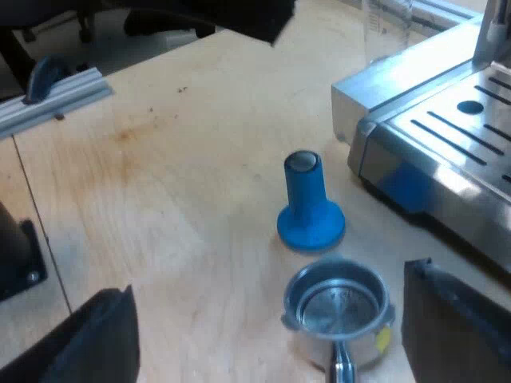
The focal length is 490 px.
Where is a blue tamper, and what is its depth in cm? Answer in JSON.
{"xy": [311, 223], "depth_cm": 34.2}
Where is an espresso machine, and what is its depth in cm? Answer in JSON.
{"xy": [423, 117], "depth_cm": 35.4}
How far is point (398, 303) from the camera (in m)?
0.31
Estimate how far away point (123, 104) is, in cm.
55.5
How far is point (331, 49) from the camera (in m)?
0.57
